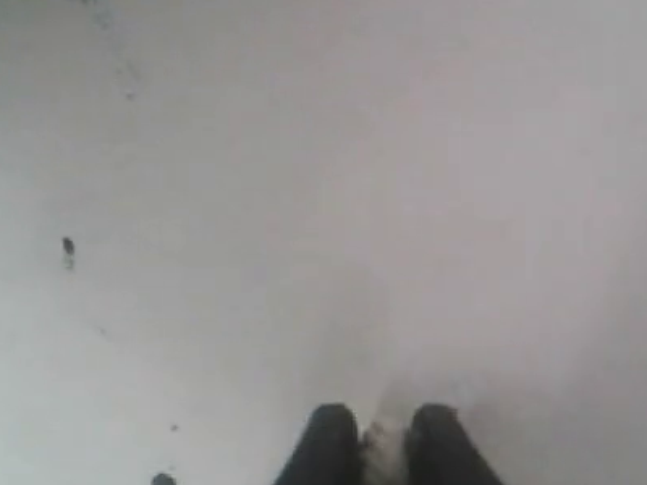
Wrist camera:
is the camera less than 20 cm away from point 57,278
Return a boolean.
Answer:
true
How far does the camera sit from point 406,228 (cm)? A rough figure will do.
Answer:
~14 cm
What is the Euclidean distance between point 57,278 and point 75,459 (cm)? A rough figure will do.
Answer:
~3 cm
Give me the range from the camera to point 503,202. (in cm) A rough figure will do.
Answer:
~14 cm
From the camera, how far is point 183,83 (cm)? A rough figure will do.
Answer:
~14 cm
